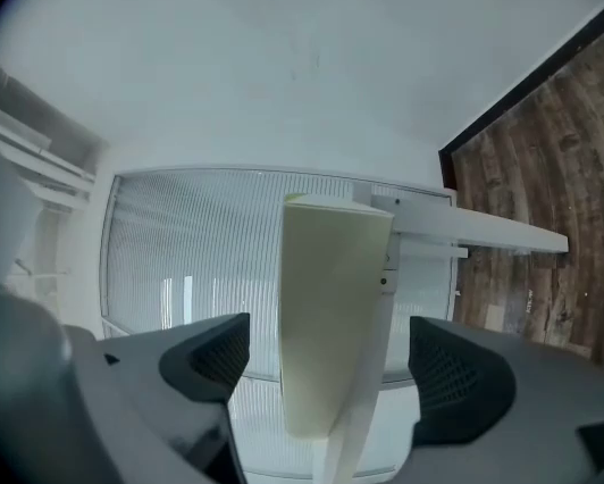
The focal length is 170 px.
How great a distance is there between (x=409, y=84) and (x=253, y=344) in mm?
1369

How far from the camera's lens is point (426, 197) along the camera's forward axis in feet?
2.443

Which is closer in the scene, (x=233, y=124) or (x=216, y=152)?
(x=233, y=124)

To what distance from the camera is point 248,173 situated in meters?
0.835

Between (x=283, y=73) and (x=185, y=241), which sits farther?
(x=185, y=241)

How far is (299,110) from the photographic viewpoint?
0.642 meters

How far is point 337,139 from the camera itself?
78.2 cm

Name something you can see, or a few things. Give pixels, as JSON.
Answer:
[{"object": "board", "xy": [332, 302]}]

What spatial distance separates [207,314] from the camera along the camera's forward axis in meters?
0.827

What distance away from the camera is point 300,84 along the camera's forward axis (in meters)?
0.518

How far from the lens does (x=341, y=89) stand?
521 mm

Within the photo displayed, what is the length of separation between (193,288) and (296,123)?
0.985 meters

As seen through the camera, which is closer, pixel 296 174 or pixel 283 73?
pixel 283 73

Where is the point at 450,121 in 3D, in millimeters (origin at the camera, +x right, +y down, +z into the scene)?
(707, -583, 533)

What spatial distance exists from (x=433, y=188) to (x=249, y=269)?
3.407 feet

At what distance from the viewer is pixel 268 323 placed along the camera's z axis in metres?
0.805

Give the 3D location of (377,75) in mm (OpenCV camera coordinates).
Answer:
(267, -622, 437)

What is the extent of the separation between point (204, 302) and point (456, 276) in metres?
1.335
